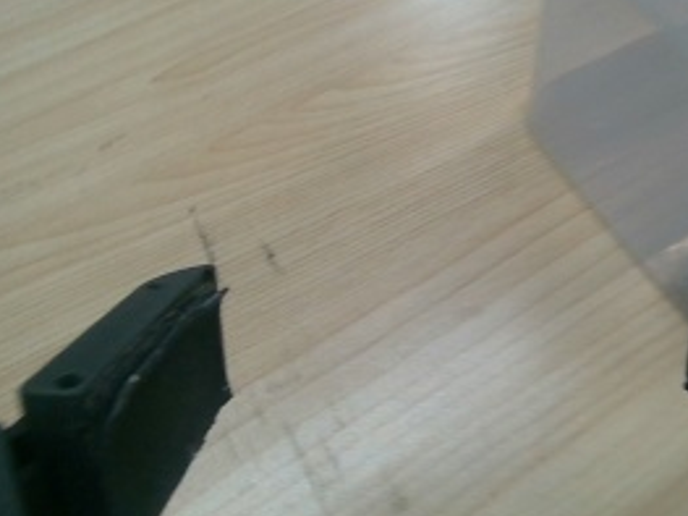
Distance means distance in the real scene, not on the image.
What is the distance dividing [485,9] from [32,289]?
0.779ft

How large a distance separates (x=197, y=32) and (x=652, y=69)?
0.715ft

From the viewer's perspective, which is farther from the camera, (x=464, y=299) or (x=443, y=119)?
(x=443, y=119)

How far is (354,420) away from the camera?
7.46 inches

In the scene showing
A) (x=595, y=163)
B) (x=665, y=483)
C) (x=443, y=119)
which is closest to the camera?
(x=665, y=483)

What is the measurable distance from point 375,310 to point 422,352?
2.3 centimetres

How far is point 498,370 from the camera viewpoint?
0.190 metres

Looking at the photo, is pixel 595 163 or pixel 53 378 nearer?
pixel 53 378

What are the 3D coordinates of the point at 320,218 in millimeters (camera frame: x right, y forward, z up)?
(-9, 230, 16)

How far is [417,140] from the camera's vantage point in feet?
0.796

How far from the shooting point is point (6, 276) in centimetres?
23.6

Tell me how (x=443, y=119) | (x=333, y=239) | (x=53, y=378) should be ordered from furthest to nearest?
(x=443, y=119) → (x=333, y=239) → (x=53, y=378)

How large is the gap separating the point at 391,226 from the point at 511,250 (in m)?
0.048

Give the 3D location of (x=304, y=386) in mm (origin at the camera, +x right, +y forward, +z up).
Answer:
(-13, 198, -44)

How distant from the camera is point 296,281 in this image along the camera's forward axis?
21.8 centimetres

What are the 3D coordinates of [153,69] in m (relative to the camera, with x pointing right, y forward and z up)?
(-0.091, 0.283, 0.091)

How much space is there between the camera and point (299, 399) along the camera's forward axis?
0.196 metres

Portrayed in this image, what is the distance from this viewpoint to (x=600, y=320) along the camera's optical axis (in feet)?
0.632

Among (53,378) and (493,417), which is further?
(493,417)

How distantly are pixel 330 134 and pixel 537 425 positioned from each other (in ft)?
0.479

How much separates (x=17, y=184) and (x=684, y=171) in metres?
0.262

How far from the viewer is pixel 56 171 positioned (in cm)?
25.9

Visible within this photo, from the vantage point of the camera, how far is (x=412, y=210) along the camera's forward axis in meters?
0.226
